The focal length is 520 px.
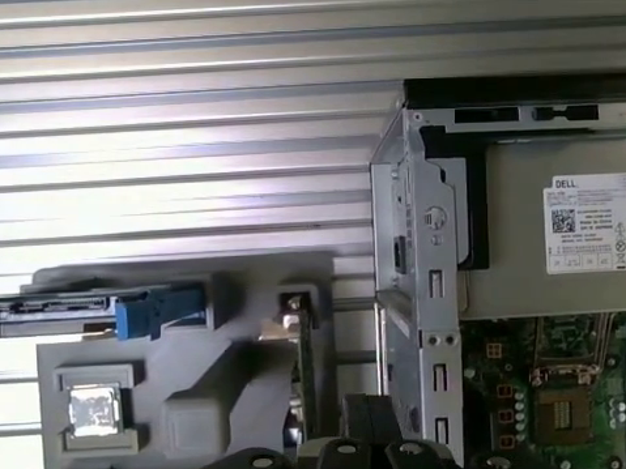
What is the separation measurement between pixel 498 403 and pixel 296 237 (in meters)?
0.187

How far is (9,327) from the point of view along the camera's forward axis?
22.9cm

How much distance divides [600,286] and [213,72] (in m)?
0.293

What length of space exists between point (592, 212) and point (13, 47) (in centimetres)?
40.3

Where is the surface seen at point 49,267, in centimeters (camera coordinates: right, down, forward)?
(-19.5, 2.4, 38.5)

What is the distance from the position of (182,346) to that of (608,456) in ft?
1.043

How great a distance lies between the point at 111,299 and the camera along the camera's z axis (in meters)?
0.230

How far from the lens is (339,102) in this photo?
380 mm

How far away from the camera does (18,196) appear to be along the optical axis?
387 millimetres

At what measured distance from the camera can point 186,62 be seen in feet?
1.262

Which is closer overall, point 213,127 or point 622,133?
point 622,133

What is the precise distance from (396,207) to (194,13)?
20.6 centimetres

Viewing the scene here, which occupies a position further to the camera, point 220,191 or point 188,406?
point 220,191

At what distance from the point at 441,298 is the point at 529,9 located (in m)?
0.276

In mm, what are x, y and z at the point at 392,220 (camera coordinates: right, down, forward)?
(56, -10, 363)

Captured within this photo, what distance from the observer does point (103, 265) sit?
1.258 ft

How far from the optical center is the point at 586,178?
0.724 ft

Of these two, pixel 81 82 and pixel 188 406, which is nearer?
pixel 188 406

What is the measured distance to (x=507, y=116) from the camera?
0.696 ft

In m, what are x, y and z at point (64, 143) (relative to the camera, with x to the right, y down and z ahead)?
(-0.183, -0.067, 0.387)

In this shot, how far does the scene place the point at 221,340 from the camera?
373 mm
